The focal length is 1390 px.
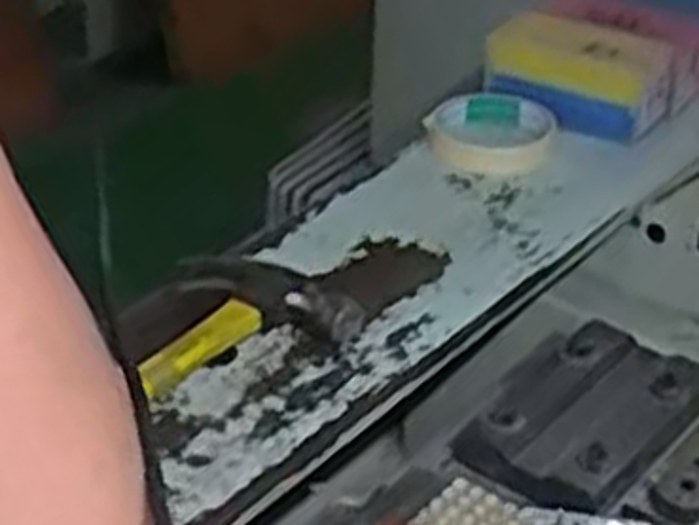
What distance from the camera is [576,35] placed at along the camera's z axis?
3.315ft

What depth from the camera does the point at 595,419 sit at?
804 millimetres

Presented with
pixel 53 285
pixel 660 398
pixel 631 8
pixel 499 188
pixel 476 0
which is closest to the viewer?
pixel 53 285

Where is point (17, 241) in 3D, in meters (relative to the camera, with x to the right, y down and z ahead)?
(-0.092, -0.006, 0.392)

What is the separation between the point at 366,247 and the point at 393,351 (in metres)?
0.123

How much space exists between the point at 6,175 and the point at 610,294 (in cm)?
62.0

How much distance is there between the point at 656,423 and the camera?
803 mm

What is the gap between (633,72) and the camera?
0.974 metres

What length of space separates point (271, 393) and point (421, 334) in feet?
0.324

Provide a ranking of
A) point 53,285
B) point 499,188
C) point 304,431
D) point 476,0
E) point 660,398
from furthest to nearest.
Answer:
point 476,0 → point 499,188 → point 660,398 → point 304,431 → point 53,285

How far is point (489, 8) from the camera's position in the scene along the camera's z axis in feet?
4.190

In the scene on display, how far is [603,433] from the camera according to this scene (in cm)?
79.2

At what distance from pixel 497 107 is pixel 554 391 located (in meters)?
0.261

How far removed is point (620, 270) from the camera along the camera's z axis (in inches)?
37.59

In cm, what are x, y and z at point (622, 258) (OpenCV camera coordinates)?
(18.9, -0.3, 95.6)

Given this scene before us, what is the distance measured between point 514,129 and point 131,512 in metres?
0.661

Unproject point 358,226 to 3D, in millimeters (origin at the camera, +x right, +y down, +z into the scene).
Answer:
(6, -23, 891)

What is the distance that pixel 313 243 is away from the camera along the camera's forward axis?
0.875 m

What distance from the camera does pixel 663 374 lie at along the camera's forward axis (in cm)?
84.1

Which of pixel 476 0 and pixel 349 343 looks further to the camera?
pixel 476 0

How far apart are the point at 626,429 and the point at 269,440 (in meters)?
0.223

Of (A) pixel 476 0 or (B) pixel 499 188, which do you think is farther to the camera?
(A) pixel 476 0
